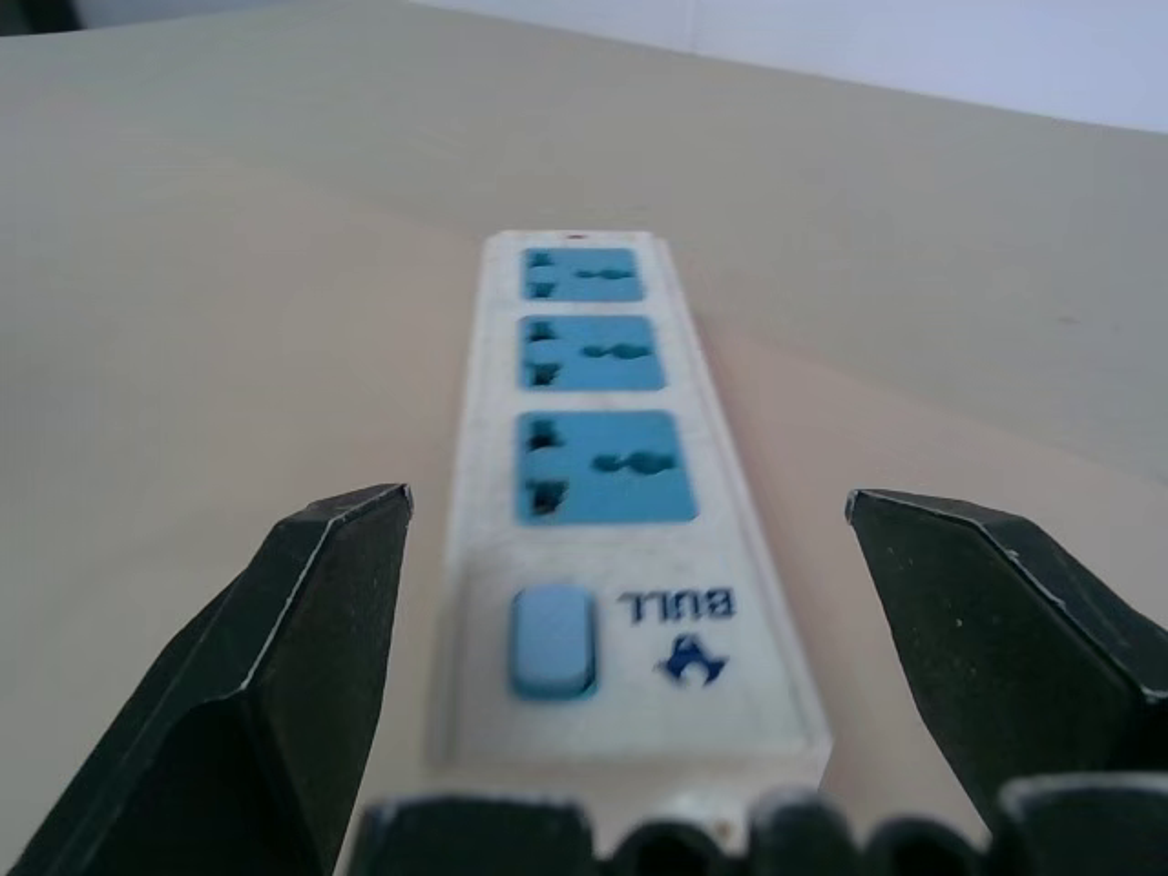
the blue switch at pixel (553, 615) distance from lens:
11.5 cm.
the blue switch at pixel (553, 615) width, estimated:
1.3 cm.
